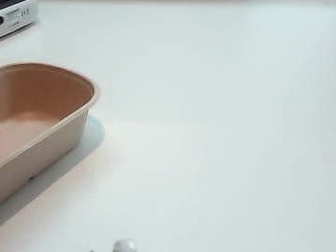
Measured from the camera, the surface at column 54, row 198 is 32 centimeters away.
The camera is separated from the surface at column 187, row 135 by 39 centimeters.
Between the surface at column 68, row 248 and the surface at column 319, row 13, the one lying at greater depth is the surface at column 319, row 13.
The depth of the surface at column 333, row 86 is 48 centimeters.
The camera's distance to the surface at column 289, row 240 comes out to 30 centimeters.
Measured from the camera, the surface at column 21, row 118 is 40 centimeters away.
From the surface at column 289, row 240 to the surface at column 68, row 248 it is 15 centimeters.
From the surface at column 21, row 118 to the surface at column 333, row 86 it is 33 centimeters.
